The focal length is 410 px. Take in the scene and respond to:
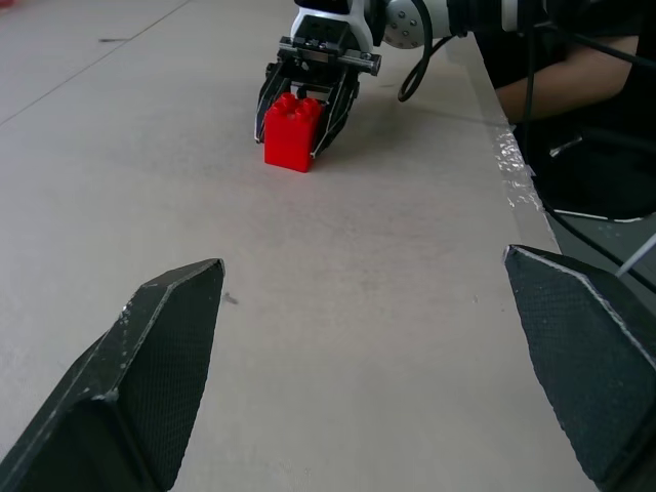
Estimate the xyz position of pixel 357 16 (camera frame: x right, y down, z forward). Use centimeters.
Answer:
(2.1, -16.7, 28.9)

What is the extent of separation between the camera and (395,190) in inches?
10.66

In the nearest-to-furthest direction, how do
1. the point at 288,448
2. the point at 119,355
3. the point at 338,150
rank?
the point at 119,355 → the point at 288,448 → the point at 338,150

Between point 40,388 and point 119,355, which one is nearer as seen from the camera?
point 119,355

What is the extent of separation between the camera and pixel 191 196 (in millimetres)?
251

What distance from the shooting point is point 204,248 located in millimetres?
218

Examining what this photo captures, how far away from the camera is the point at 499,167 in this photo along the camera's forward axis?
300 millimetres

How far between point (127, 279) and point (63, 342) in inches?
1.58

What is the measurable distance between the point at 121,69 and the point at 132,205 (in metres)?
0.22

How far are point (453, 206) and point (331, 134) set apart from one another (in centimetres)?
9.8

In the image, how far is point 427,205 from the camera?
0.26 m

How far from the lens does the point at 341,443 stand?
0.15 meters

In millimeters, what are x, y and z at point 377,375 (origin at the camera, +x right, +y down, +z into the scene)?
(21, 54, 169)

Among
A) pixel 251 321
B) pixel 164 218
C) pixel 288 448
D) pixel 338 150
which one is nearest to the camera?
pixel 288 448

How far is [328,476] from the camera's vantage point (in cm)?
13.9

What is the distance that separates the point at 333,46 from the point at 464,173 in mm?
130

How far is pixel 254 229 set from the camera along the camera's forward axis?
233mm

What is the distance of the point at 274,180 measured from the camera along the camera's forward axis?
10.58 inches

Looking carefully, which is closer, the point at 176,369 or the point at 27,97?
the point at 176,369

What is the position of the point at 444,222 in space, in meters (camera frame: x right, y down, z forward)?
(0.071, -0.015, 0.248)

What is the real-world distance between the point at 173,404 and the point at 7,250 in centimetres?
19.6

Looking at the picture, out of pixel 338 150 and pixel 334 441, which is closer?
pixel 334 441

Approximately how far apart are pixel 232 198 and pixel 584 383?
0.22 meters
